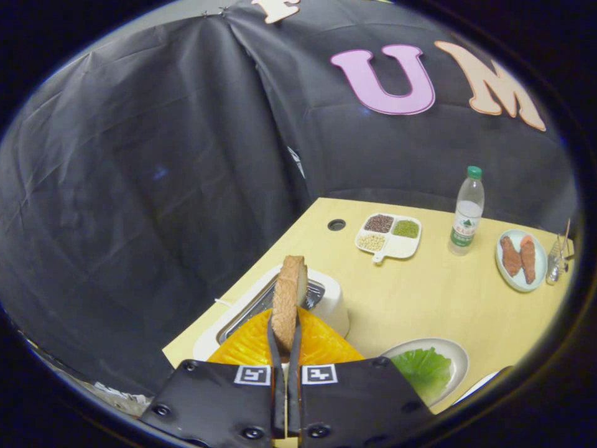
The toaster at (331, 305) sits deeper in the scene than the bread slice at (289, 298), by 83mm.
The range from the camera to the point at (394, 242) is 444mm.
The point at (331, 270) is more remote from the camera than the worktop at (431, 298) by 138mm.
